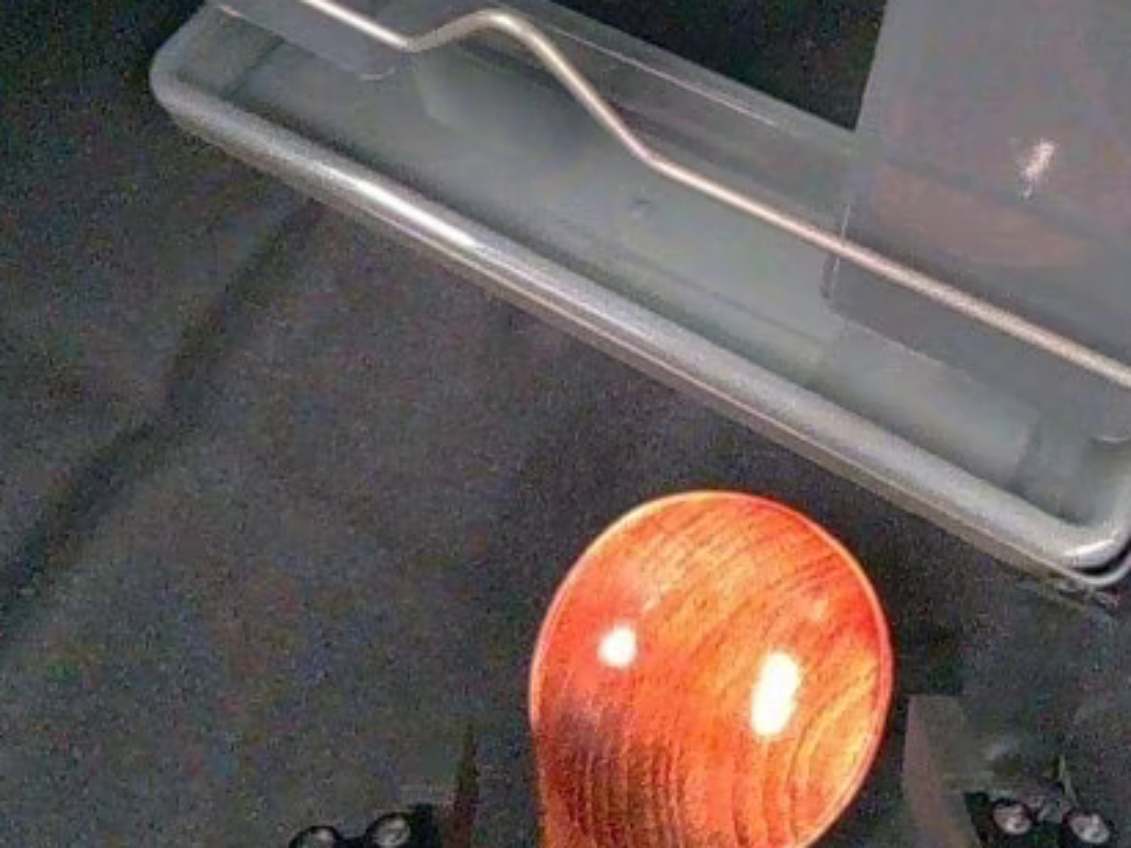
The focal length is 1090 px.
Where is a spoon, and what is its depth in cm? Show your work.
Position in the image: (714, 667)
Edge pixels: (536, 738), (874, 751)
Span in pixels = √((874 − 536)² + (751 − 738)²) = 338 px
Physical span ≈ 5.7 cm
Depth = focal length × physical span ÷ span in pixels = 1090 × 5.7 ÷ 338 = 18.4 cm
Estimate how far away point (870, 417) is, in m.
0.215
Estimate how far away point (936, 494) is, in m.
0.204
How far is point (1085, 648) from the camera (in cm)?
20.7
